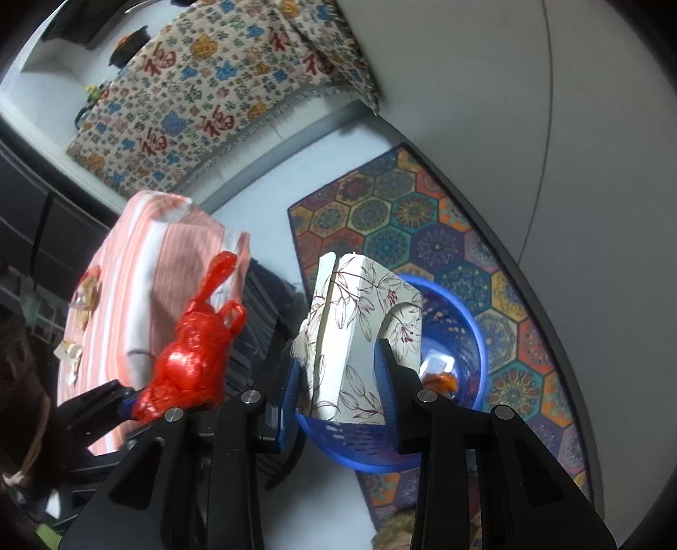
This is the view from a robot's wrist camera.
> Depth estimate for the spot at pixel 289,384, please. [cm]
8.4 cm
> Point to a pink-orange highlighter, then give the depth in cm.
No pink-orange highlighter in view, so I can't say.
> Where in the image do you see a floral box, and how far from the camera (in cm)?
360,334, 11.4 cm
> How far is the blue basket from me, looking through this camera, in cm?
29.7 cm
